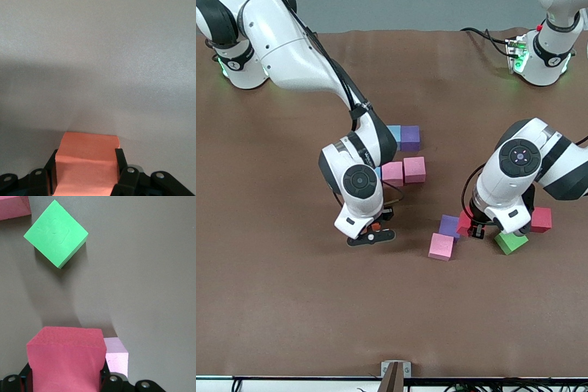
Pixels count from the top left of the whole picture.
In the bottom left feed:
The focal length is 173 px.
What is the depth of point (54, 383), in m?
0.13
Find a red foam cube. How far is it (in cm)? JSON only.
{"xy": [67, 367], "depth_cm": 12.5}
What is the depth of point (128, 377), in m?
0.33
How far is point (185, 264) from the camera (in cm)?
29.6
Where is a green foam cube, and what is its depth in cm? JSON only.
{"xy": [56, 233], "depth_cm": 22.2}
